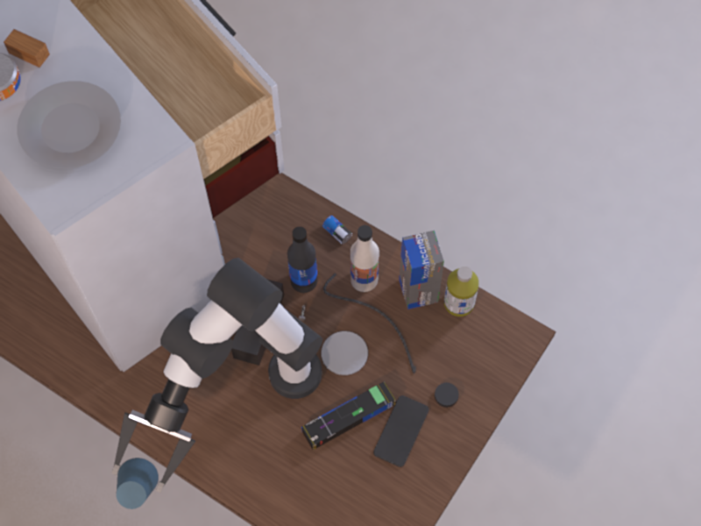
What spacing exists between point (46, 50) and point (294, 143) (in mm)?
1638

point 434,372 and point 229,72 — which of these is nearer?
point 229,72

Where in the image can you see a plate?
(68, 124)

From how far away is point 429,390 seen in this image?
2.510m

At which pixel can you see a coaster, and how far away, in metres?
[344, 353], 2.543 metres

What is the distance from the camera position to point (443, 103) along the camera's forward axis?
3754mm

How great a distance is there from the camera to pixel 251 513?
7.873ft

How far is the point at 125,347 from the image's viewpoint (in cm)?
245.0

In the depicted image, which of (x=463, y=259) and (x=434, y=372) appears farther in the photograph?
(x=463, y=259)

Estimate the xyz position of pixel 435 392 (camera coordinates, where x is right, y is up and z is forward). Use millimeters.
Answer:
(177, -271, 2494)

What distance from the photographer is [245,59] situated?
212.5 centimetres

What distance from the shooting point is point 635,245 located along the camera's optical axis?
139.14 inches

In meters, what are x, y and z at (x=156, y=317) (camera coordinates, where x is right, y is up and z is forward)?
(-0.398, -0.112, 2.441)

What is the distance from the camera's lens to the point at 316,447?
245.2cm

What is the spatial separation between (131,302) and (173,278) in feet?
0.323

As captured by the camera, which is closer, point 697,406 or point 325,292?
point 325,292

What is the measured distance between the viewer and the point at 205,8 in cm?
217.4

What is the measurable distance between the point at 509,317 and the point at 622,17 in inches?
66.76

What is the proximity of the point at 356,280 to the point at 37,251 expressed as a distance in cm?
67.2
